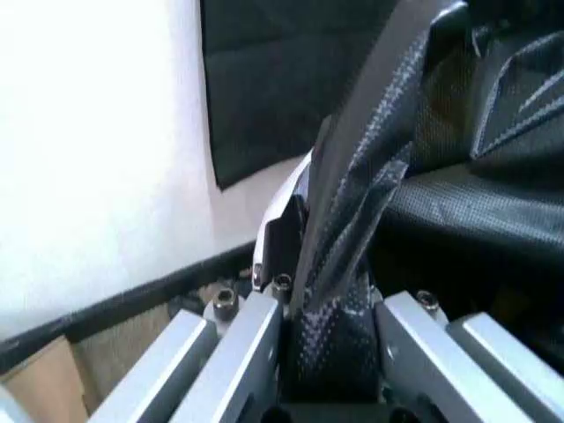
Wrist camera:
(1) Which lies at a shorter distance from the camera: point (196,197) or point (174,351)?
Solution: point (174,351)
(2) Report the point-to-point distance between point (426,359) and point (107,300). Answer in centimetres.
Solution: 44.9 centimeters
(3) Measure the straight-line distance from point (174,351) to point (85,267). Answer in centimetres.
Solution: 35.4 centimeters
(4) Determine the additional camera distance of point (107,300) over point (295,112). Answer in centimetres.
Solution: 7.5 centimeters
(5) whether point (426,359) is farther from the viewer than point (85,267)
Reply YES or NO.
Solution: NO
